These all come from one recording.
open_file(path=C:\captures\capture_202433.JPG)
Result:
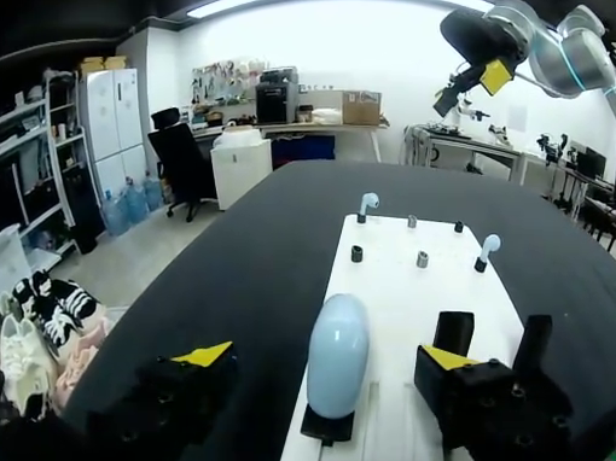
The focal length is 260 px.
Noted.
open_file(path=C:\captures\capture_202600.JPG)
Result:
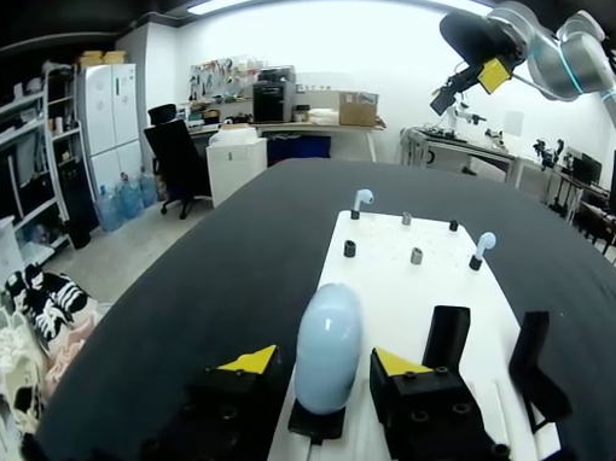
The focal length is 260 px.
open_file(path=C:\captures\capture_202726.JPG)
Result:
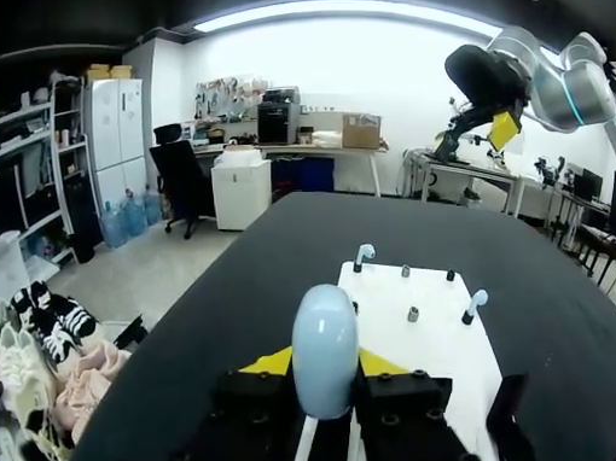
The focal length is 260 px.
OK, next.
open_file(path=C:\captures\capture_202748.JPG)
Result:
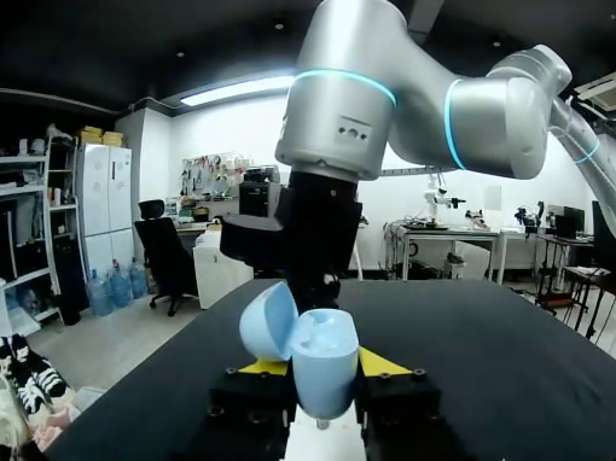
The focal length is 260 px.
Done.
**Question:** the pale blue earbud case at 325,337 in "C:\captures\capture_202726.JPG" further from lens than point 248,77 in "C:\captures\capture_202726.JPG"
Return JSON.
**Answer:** {"result": false}

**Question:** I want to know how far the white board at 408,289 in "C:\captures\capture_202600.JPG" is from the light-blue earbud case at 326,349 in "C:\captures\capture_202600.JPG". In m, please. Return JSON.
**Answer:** {"result_m": 0.12}

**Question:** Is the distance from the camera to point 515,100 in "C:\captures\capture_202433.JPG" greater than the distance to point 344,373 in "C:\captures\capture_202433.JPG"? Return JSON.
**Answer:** {"result": true}

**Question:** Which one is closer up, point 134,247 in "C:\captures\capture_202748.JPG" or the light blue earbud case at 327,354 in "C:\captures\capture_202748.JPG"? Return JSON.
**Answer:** {"result": "light blue earbud case at 327,354 in \"C:\\captures\\capture_202748.JPG\""}

